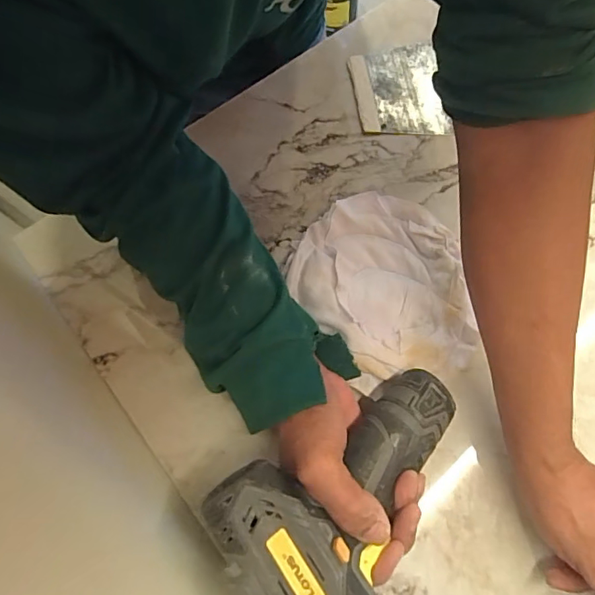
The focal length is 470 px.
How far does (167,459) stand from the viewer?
0.406m

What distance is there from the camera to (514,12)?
0.698 ft

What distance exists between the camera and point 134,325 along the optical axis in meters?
0.445

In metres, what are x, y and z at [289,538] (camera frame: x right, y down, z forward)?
(-0.003, 0.137, 0.289)

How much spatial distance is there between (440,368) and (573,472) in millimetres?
120

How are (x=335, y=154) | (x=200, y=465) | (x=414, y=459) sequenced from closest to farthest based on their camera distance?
(x=414, y=459), (x=200, y=465), (x=335, y=154)

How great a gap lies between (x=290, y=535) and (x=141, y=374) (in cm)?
20.0

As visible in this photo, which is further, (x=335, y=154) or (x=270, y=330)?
(x=335, y=154)

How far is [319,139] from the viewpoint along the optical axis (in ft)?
1.603

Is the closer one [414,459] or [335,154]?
[414,459]

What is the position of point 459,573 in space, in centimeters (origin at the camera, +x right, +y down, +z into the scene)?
(12.2, 20.4, 36.4)

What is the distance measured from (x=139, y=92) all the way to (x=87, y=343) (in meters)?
0.222

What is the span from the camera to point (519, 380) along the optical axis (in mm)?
325

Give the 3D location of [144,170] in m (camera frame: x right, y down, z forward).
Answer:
(-0.110, -0.094, 0.348)

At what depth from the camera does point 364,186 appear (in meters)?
0.469

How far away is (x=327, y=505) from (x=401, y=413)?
3.31 inches

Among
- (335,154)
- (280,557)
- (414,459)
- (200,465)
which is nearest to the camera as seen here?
(280,557)

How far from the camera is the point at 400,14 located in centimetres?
53.5

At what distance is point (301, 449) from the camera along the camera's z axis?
31.4cm

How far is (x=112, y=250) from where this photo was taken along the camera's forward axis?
18.35 inches

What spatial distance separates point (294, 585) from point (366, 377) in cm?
16.5

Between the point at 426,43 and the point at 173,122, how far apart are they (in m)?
0.329
